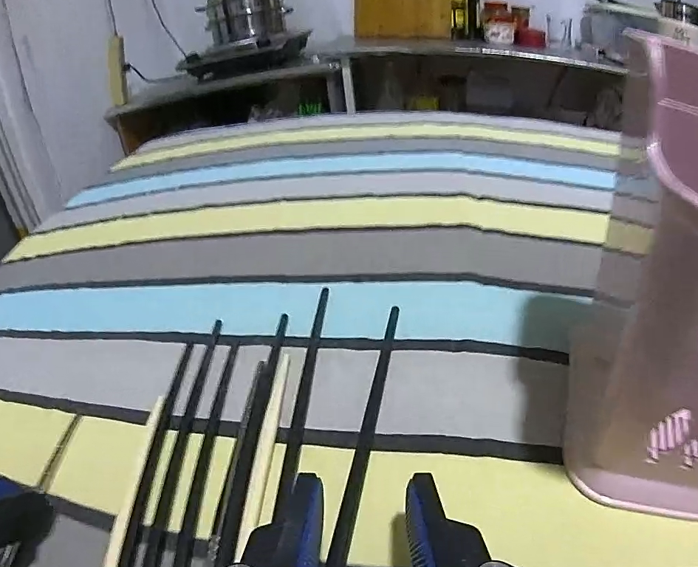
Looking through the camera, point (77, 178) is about 115.0 centimeters away.
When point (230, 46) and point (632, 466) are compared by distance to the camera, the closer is point (632, 466).
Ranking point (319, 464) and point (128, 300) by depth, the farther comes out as point (128, 300).
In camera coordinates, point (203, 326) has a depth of 22.9 centimeters.
